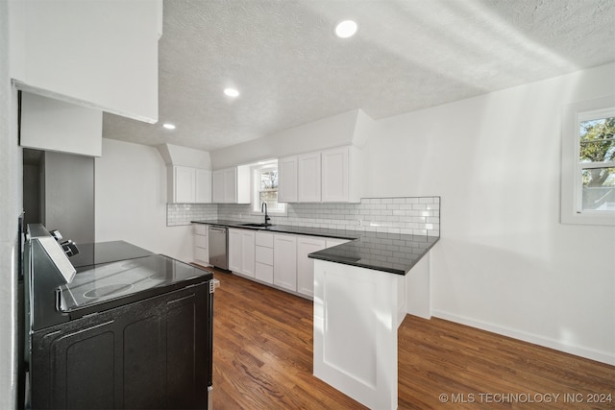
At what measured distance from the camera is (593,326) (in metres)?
1.91

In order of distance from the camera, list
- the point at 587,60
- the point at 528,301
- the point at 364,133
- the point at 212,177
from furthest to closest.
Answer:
the point at 212,177 → the point at 364,133 → the point at 528,301 → the point at 587,60

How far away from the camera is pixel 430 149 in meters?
2.68

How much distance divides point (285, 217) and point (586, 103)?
12.2 feet

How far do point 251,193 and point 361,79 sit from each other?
3.29m

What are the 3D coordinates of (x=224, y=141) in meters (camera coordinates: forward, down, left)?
(4.18, -1.17, 1.53)

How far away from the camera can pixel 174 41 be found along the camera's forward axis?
1.57m

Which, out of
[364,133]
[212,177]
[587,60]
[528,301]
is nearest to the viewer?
[587,60]

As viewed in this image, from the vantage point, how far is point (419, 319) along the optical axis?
8.46ft

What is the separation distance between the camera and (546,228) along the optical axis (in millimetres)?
2090

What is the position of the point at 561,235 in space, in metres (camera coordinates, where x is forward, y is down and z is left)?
(2.03, 0.27, -2.27)

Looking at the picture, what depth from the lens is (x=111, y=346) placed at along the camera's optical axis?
913mm

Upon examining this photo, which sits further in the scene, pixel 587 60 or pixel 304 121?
pixel 304 121

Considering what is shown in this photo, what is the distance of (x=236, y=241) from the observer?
4043 mm

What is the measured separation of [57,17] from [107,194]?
4170 mm

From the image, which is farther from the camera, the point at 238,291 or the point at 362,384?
the point at 238,291

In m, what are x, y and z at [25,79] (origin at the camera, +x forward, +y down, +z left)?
(0.69, -0.38, 0.86)

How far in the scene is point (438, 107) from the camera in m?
2.62

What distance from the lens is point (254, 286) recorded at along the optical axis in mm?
3588

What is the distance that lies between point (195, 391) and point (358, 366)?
0.98 metres

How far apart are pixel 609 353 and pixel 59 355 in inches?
140

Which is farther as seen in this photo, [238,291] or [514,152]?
[238,291]

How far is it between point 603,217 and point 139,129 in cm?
542
